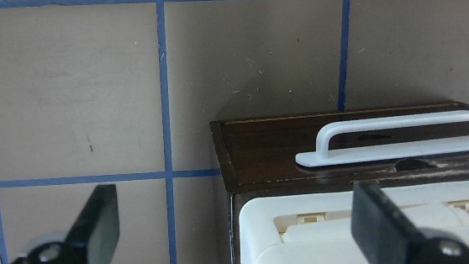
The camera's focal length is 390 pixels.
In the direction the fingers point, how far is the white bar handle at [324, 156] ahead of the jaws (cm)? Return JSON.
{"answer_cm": 19.9}
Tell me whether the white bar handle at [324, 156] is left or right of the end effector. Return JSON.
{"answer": "right"}
